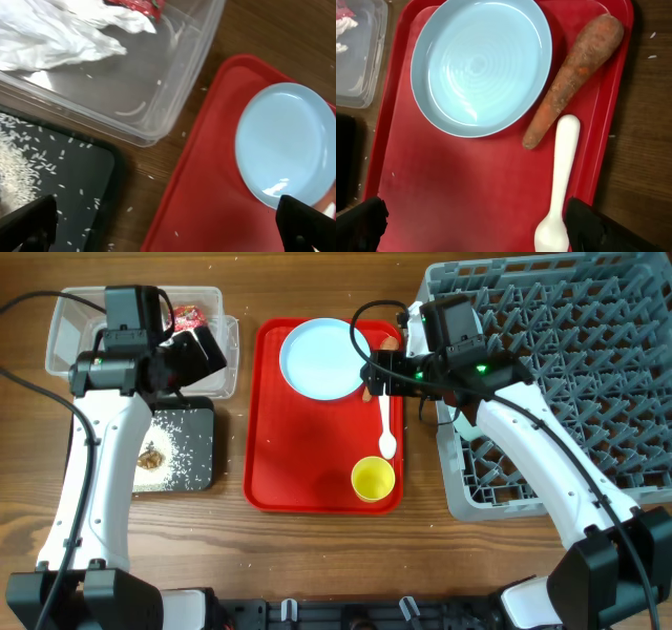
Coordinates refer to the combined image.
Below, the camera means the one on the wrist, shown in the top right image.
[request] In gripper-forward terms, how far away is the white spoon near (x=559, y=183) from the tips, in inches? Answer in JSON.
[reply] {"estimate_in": 4.5}
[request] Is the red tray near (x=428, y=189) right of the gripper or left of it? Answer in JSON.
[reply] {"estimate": "left"}
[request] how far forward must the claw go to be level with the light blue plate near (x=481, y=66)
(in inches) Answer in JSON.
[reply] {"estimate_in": 8.5}
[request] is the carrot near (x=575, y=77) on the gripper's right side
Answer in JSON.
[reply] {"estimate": true}
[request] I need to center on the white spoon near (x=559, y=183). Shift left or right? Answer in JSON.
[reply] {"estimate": "right"}
